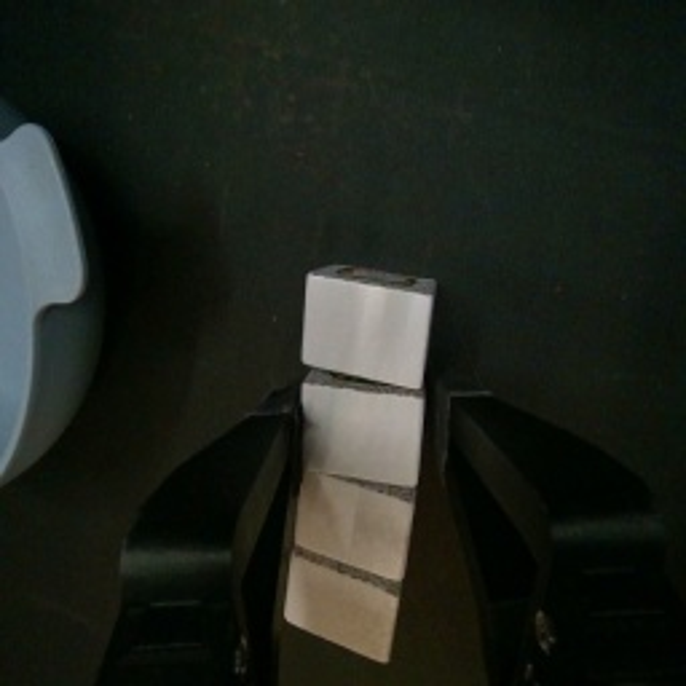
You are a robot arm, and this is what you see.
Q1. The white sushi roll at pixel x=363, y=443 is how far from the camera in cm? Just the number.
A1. 12.2

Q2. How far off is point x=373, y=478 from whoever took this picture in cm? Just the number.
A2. 12.3

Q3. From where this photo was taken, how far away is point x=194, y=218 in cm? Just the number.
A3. 17.0

